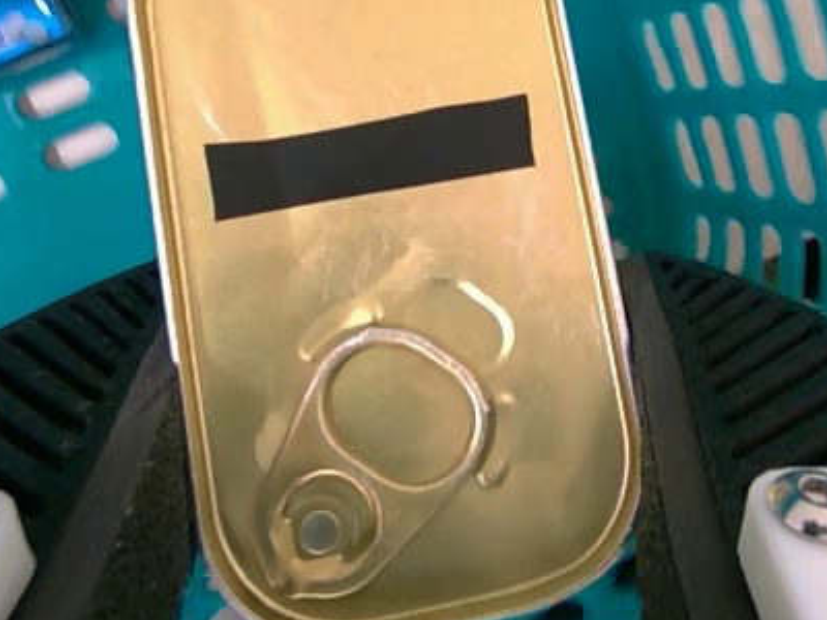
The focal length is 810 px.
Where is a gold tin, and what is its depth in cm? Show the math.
Position in the image: (383, 236)
Edge pixels: (161, 279), (600, 210)
Span in the image = sqrt((600 - 161)^2 + (279 - 210)^2) = 444 px
Real span: about 5.8 cm
Depth = focal length * real span / span in the image = 810 * 5.8 / 444 = 10.6 cm
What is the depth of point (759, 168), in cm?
23.8
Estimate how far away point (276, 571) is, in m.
0.098
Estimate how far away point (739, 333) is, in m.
0.102
